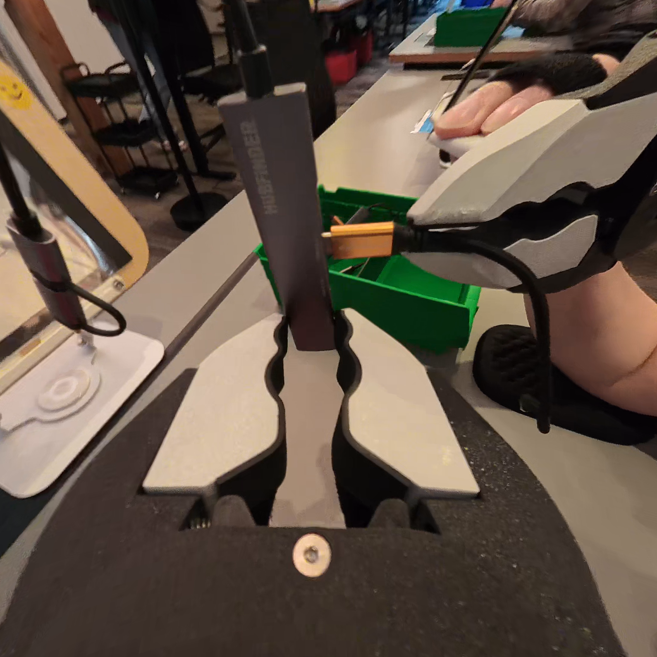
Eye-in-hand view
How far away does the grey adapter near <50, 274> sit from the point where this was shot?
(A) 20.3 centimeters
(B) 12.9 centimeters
B

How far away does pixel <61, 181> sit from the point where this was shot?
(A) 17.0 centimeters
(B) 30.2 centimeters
B

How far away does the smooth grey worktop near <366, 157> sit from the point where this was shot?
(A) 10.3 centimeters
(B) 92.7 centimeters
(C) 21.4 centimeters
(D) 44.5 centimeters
B

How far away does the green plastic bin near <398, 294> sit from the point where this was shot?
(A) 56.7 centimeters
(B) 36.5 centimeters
B

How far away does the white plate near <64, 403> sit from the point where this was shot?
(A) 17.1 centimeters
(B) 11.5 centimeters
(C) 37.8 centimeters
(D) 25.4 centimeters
C

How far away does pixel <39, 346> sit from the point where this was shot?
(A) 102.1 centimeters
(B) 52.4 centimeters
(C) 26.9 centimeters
C

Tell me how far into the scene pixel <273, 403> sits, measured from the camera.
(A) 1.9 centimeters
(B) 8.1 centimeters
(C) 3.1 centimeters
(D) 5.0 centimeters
B

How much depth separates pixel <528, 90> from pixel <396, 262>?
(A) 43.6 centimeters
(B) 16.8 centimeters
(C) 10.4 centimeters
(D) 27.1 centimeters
A

